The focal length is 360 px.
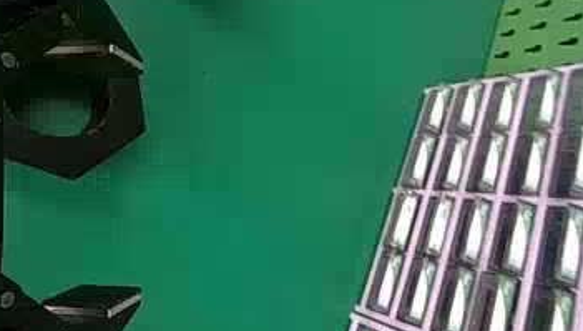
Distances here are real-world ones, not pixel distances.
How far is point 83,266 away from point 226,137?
15.2cm

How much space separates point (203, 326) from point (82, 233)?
132 millimetres

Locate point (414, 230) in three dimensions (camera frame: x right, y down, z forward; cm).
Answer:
(14.8, 7.8, 42.4)

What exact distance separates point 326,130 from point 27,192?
0.276m

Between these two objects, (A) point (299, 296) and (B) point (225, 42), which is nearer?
(B) point (225, 42)

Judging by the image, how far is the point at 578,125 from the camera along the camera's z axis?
35.0cm

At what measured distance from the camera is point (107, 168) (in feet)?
0.885

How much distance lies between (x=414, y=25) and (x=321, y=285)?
37.4 centimetres

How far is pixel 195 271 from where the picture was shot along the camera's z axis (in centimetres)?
31.4

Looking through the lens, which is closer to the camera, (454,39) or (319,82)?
(319,82)

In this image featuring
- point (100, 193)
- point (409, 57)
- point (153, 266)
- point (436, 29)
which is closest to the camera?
point (100, 193)

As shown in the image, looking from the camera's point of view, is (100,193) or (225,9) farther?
(225,9)

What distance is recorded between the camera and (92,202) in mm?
263

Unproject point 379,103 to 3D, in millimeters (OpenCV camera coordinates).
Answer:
(113, -79, 460)

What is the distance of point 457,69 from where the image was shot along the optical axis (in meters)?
0.583

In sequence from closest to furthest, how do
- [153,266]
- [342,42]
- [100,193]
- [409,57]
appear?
1. [100,193]
2. [153,266]
3. [342,42]
4. [409,57]

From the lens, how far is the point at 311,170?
392 millimetres

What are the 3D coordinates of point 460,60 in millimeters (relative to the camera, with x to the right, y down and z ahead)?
(280, -173, 587)

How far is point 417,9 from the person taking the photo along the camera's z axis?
1.663 feet

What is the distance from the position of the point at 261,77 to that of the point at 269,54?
2.6 cm

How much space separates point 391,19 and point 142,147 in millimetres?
356

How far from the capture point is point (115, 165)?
0.897ft

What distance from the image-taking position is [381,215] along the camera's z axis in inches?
18.24
